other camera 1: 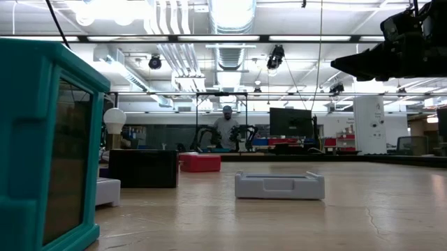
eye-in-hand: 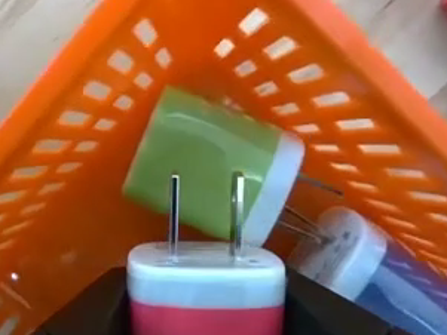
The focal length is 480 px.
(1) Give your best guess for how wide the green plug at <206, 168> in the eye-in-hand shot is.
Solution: 3.5 centimetres
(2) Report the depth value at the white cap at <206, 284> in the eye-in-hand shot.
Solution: 8.0 centimetres
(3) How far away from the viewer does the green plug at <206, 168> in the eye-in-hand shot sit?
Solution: 10.7 centimetres
